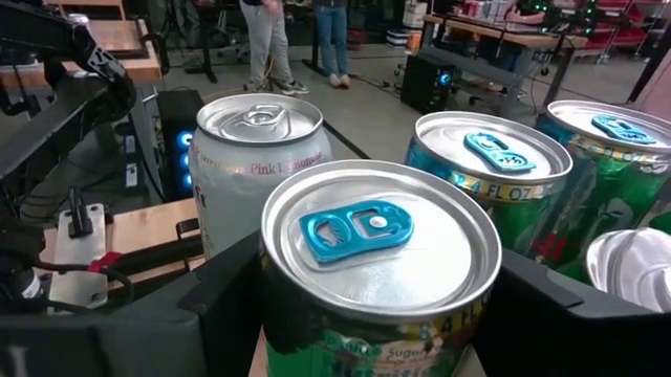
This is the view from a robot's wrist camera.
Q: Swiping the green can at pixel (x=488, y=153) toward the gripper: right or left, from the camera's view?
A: Left.
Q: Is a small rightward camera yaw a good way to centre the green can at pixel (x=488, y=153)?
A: Yes.
